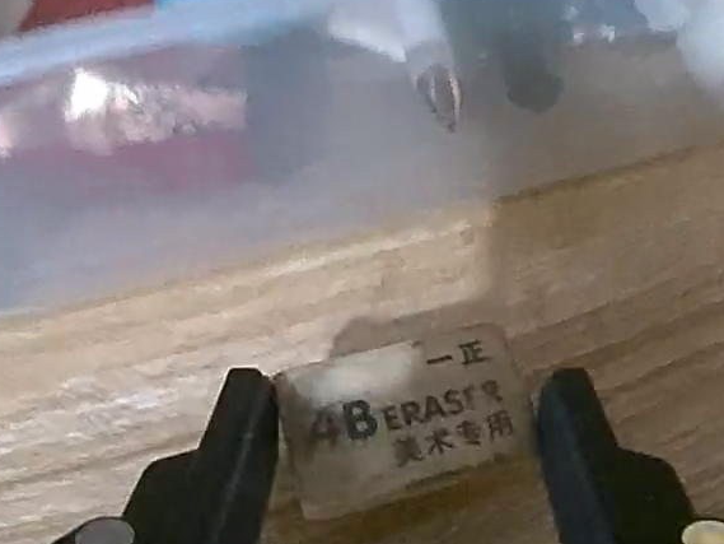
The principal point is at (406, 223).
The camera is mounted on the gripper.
position of the small label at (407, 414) wrt camera, x right, y down, z forward, units centimetres?
Answer:
0.0, 3.4, 12.0
